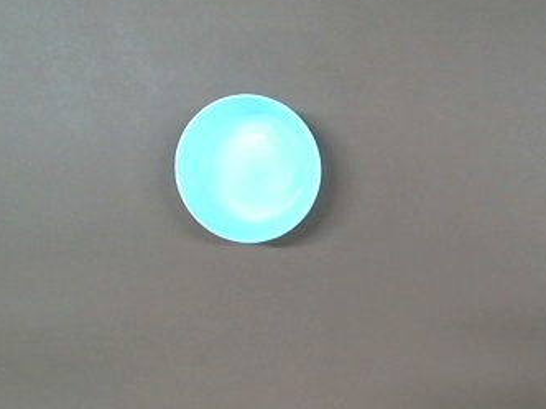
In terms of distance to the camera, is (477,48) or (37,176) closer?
(477,48)

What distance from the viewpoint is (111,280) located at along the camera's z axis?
59.7cm

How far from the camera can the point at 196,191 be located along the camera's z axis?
1.830 ft

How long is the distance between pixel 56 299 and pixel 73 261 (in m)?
0.04

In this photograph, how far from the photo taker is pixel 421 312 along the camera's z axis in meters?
0.56

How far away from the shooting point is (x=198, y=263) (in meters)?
0.59

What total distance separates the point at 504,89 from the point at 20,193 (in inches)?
17.24

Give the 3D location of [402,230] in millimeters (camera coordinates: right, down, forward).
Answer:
(115, 24, 558)

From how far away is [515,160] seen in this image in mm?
541

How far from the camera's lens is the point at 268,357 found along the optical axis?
58.1 cm

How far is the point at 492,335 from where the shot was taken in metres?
0.55

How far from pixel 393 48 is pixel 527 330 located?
0.28 meters

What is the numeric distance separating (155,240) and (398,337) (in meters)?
0.24

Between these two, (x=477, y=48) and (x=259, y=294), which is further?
(x=259, y=294)

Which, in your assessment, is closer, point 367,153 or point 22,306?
point 367,153

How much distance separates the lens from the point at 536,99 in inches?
21.11

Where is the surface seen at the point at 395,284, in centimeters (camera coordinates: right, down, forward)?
(11.0, 7.2, 56.2)

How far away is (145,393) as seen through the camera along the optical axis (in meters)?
0.60

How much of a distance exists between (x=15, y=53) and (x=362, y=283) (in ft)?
1.20

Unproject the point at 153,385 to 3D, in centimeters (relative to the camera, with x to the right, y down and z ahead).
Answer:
(-11.2, 17.1, 59.8)

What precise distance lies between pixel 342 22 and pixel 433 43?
79 mm
